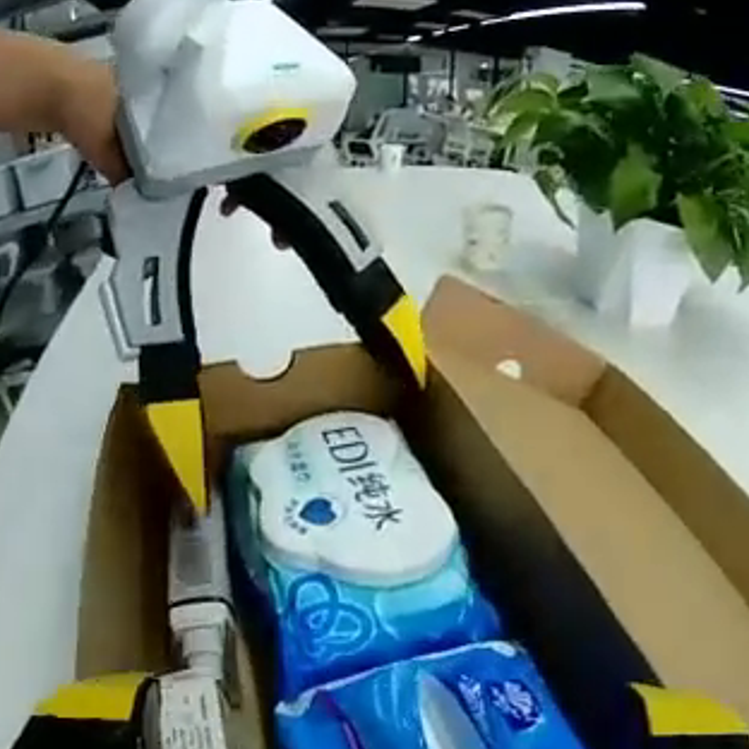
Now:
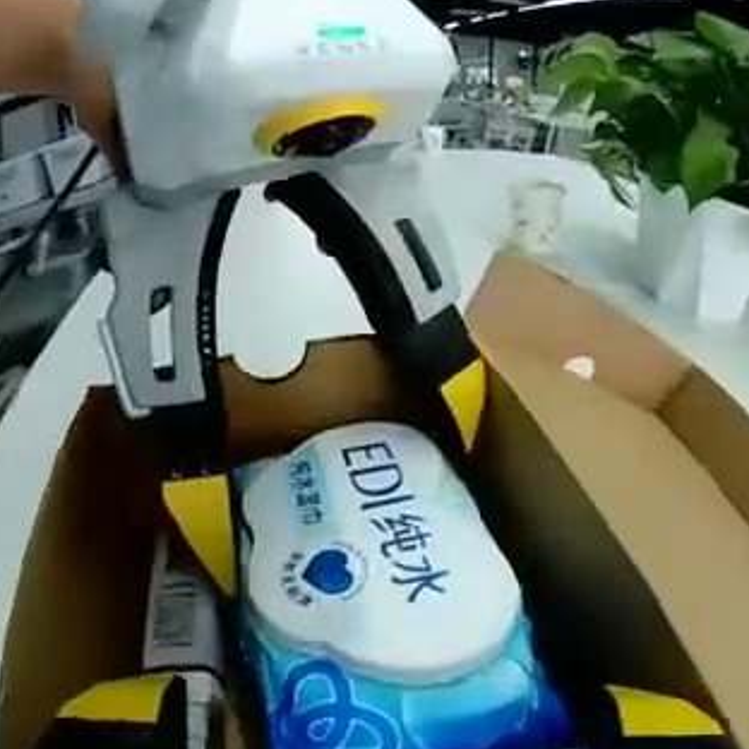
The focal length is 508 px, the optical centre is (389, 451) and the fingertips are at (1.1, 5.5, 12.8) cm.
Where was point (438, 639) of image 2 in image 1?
[399, 554]
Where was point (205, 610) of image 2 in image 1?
[218, 557]
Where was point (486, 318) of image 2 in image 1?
[430, 327]
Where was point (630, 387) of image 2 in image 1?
[556, 386]
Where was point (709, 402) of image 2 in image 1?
[624, 396]
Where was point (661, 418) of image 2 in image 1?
[584, 412]
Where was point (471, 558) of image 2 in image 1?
[420, 501]
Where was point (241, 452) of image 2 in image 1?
[245, 434]
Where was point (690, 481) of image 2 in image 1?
[603, 458]
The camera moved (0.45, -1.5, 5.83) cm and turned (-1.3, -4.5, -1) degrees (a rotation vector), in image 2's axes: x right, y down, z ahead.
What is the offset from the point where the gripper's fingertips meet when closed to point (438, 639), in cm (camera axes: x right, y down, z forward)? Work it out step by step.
Same point in image 1: (399, 554)
Lens distortion: too large to triangulate
Depth ≈ 12.2 cm
Right of the camera ≈ 1.3 cm
Down from the camera ≈ 4.8 cm
Offset = (right, down, depth) - fingertips = (1.3, 4.8, 12.2) - (1.1, 5.5, 12.8) = (0.2, -0.7, -0.6) cm
Would the fingertips close on that exact spot? yes
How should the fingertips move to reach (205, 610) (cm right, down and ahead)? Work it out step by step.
Same point in image 1: (218, 557)
Lens distortion: too large to triangulate
Depth ≈ 16.8 cm
Right of the camera ≈ -6.6 cm
Down from the camera ≈ 5.7 cm
Offset = (right, down, depth) - fingertips = (-6.6, 5.7, 16.8) - (1.1, 5.5, 12.8) = (-7.7, 0.2, 4.0) cm
Would the fingertips close on that exact spot? no
